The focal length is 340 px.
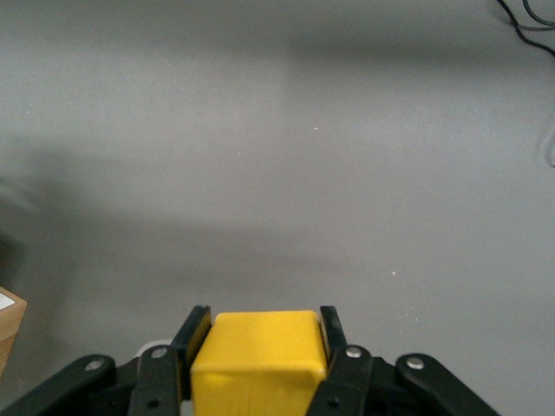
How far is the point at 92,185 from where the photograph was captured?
1.961 ft

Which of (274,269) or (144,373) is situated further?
(274,269)

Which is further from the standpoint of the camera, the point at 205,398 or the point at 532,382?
the point at 532,382

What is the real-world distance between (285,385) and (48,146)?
0.665 metres

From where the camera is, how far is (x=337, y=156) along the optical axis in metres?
0.516

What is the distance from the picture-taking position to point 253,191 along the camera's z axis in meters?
0.548

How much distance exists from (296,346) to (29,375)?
833mm

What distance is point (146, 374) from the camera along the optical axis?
10.5 centimetres

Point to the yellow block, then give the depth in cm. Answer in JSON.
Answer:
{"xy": [260, 355], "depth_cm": 12.3}

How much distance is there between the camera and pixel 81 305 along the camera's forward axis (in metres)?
0.645

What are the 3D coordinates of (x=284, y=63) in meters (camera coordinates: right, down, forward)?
(0.008, -0.221, 0.507)

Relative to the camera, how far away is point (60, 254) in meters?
0.635

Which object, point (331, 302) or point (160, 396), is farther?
point (331, 302)

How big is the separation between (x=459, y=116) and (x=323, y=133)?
0.194 metres

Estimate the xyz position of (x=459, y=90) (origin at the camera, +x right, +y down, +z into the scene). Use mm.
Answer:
(254, -169, 472)

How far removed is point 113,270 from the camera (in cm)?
62.0

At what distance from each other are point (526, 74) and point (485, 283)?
0.304m

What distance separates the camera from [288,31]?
1.637ft
